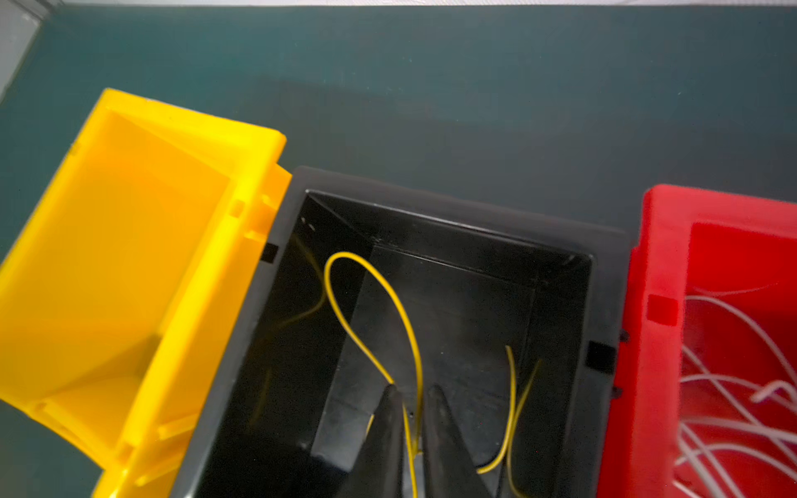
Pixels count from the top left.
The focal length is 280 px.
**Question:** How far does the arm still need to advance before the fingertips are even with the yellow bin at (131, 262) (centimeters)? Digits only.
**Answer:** 8.4

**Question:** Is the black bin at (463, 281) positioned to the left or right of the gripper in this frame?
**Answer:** right

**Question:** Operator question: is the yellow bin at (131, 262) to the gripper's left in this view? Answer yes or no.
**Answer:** Yes.

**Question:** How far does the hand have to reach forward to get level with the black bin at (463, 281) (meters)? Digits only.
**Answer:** 0.073

